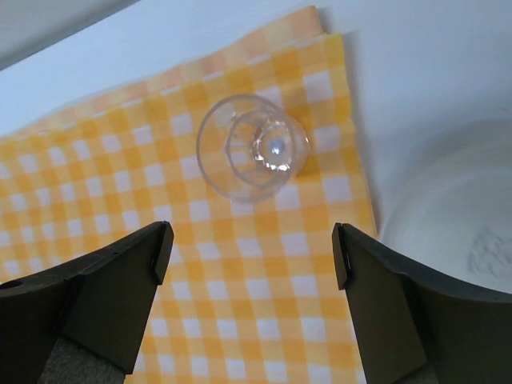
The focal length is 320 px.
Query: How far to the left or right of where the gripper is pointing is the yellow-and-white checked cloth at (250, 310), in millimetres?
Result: Around 9 millimetres left.
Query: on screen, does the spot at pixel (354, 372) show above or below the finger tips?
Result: In the image, the spot at pixel (354, 372) is below the finger tips.
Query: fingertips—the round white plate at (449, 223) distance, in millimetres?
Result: Roughly 212 millimetres.
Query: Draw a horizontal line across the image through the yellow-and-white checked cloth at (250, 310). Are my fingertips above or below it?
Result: The fingertips appear above the yellow-and-white checked cloth at (250, 310) in the image.
